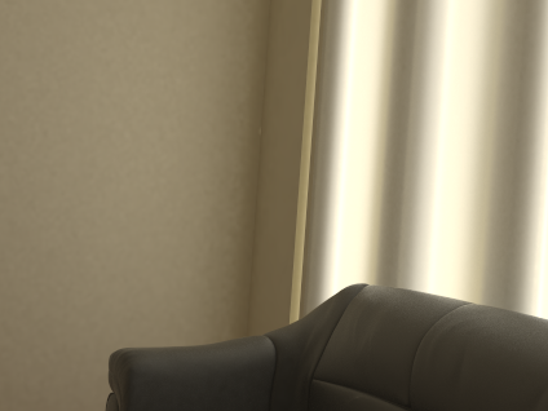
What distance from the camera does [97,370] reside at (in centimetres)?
475

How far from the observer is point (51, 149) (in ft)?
14.9

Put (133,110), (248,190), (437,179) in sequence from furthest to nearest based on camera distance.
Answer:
(248,190)
(133,110)
(437,179)

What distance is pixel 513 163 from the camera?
358 cm

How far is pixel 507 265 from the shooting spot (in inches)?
142

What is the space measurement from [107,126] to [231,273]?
87 cm

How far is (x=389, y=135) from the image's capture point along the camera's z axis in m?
4.14

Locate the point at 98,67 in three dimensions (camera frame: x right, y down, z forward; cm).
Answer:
(-71, -56, 459)

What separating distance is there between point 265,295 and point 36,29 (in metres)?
1.49

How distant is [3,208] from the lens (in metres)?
4.46

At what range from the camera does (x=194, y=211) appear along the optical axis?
488 cm

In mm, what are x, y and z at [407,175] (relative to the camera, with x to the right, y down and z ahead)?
(466, -108, 4050)

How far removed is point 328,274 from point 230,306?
2.29ft

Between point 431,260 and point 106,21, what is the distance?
5.42ft

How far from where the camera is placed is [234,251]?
5.00m

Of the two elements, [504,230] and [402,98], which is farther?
[402,98]

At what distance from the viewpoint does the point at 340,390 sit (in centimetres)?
361

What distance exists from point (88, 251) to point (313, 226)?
3.02ft

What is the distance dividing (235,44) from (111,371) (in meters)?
1.76

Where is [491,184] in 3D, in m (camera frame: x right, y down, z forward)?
(0.68, -0.07, 3.67)

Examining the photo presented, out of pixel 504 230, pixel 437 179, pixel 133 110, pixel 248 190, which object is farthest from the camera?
pixel 248 190

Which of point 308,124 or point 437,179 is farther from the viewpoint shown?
point 308,124

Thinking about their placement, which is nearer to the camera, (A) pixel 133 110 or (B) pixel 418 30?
(B) pixel 418 30
